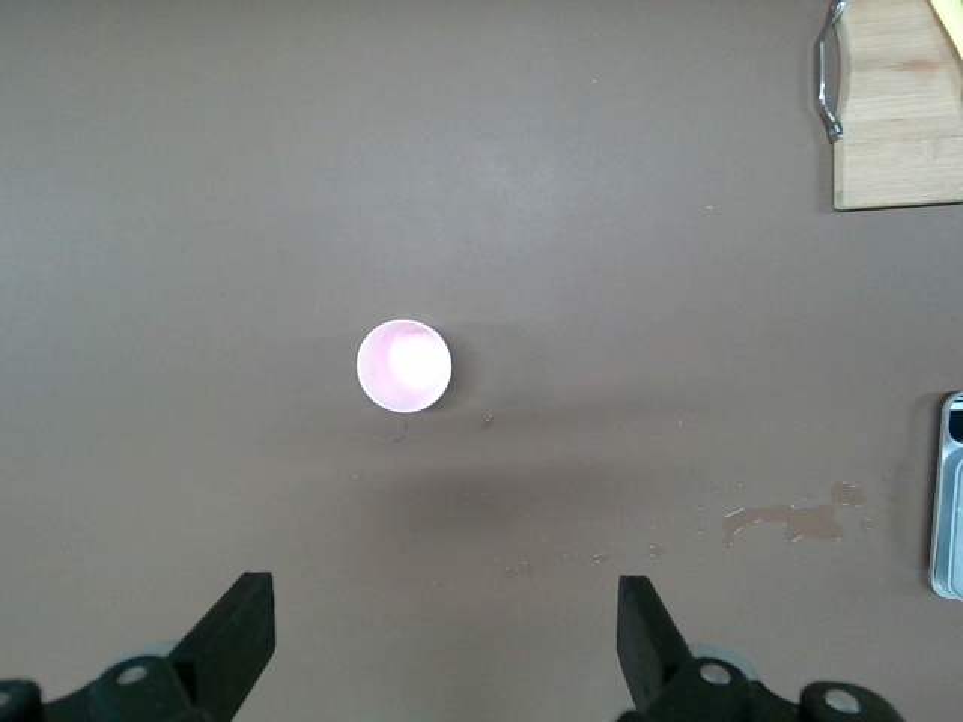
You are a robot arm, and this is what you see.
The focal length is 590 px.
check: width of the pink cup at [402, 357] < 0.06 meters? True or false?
false
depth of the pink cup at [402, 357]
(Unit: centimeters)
54.5 centimeters, roughly.
